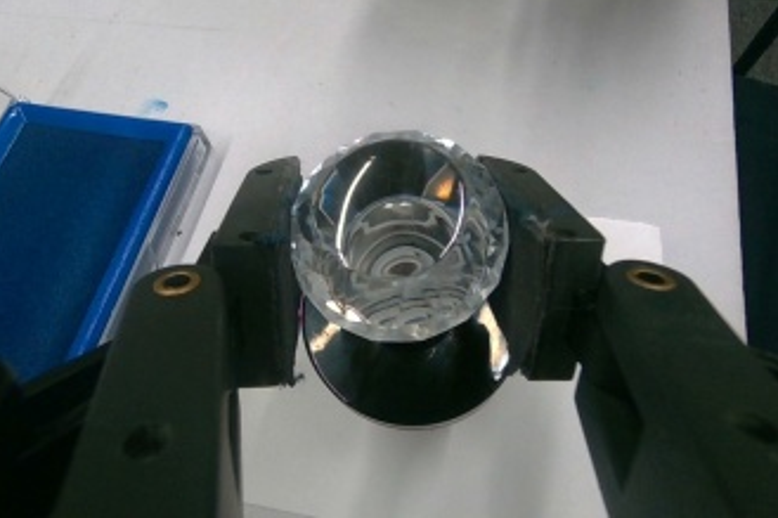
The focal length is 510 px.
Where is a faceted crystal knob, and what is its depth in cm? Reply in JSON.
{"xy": [398, 209], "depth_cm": 10.0}
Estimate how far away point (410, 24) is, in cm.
22.3
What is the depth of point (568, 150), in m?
0.187
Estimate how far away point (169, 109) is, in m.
0.220
